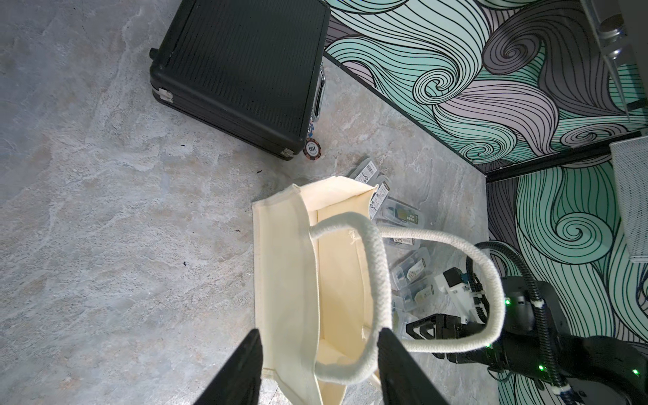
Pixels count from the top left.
[request] Which direction along each gripper axis, and how far, to get the fingertips on the black case @ (237, 58)?
[reply] Left by 4.7 inches, up by 4.7 inches, forward by 12.7 inches
[request] Depth to the poker chip @ (311, 149), please.
[reply] 17.2 inches
[request] The handle @ (379, 279): how far in front of the fingers, along the direction the hand points?
[reply] 1.7 inches
[request] Left or right: where is the handle @ (379, 279) relative to the jaws?
[reply] Right
[request] Is the gripper to the left of the poker chip @ (311, 149) in the image?
[reply] No
